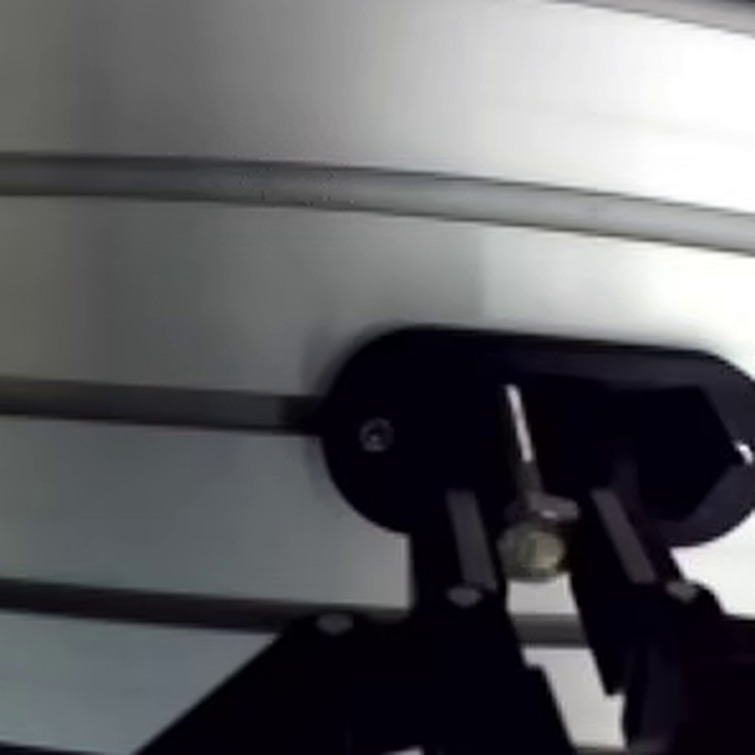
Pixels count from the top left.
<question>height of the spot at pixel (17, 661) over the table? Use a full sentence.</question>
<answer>Measured up from the table, the spot at pixel (17, 661) is at 0.0in.</answer>
